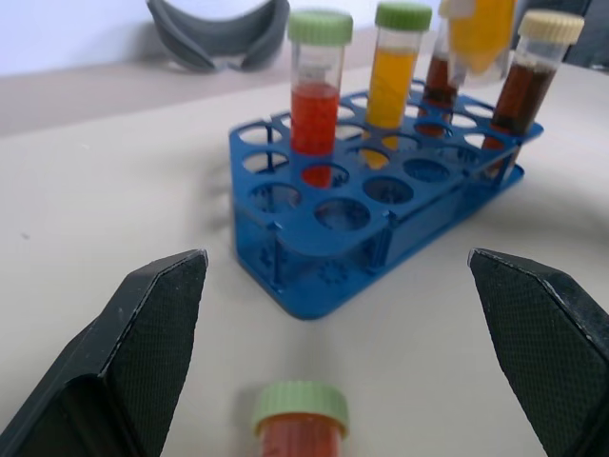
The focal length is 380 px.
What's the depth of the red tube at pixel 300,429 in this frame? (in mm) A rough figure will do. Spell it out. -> one hundred twenty-eight millimetres
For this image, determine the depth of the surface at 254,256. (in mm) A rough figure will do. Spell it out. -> two hundred twelve millimetres
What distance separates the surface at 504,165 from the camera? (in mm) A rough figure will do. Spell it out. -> two hundred seventy-five millimetres
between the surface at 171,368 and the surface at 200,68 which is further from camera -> the surface at 200,68
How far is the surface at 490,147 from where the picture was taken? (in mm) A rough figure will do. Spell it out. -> two hundred seventy-two millimetres
